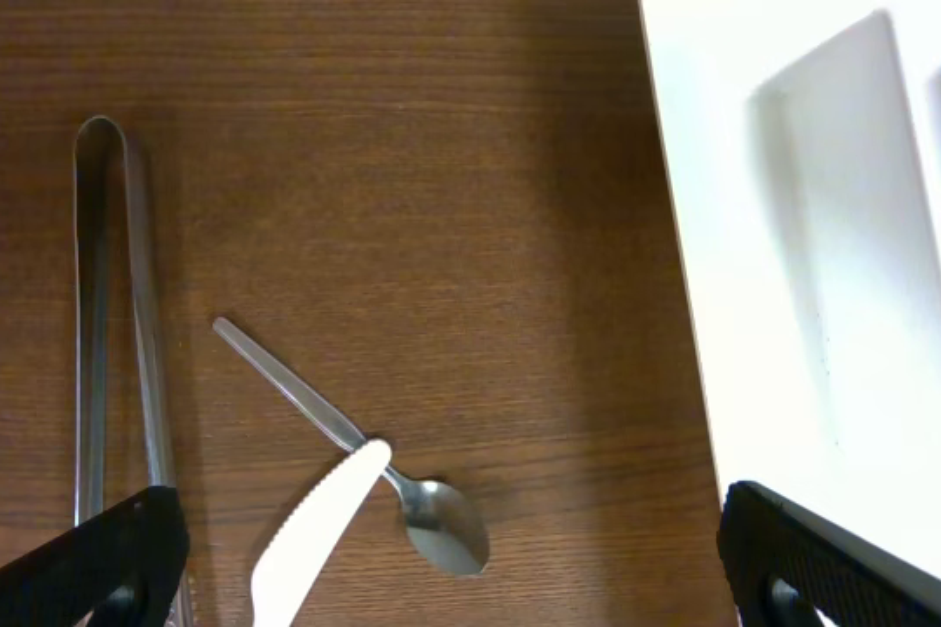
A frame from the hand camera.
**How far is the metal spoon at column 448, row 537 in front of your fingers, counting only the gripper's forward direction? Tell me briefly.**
8.1 centimeters forward.

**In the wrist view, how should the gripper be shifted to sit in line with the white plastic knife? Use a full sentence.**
6.3 centimeters to the left and 10.9 centimeters down should do it.

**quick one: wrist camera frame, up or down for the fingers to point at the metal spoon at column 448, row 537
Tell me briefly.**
The gripper should go down.

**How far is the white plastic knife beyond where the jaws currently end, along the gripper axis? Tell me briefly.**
Approx. 8.1 centimeters.

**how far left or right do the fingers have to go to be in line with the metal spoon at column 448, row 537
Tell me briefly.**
Roughly 0.2 centimeters to the left.

